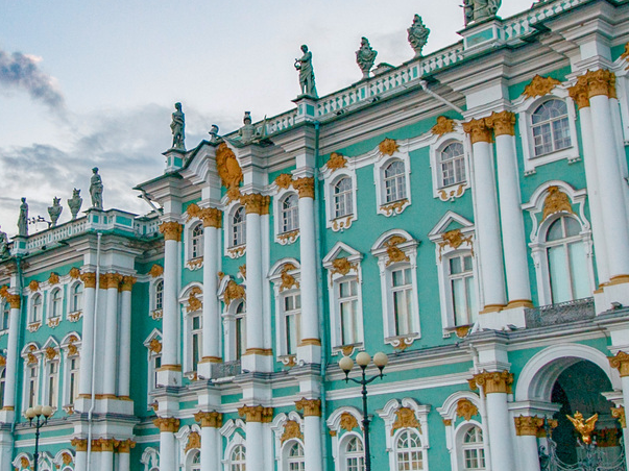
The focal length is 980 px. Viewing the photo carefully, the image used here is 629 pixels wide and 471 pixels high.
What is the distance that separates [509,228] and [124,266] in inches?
841

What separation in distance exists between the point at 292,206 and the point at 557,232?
10.8 metres

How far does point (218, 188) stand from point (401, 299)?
32.6 ft

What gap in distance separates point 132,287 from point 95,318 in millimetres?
2489

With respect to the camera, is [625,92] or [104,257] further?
[104,257]

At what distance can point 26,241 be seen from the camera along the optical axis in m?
49.8

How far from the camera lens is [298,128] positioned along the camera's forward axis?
118ft

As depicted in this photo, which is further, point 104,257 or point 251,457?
point 104,257

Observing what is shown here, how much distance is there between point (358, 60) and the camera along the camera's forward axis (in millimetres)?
36693

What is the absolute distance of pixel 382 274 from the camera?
33549 millimetres

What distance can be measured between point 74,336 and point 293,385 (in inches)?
596

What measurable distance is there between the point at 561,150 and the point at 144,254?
73.8 feet

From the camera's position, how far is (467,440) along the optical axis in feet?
100

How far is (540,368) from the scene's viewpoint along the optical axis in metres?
28.5

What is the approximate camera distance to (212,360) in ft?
122

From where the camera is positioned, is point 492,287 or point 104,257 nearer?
point 492,287

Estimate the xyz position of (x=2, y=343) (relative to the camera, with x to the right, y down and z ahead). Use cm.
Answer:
(-1612, 561, 4904)

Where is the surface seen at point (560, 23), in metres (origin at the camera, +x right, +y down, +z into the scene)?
(6.83, -6.00, 28.91)

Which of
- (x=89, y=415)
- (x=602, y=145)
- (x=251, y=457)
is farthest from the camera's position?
(x=89, y=415)

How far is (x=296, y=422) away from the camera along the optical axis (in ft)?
113

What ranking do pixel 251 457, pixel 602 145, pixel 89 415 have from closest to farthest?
1. pixel 602 145
2. pixel 251 457
3. pixel 89 415

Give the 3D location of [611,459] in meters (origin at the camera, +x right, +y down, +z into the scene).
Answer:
(8.33, 6.38, 29.44)

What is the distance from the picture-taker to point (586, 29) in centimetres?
2846
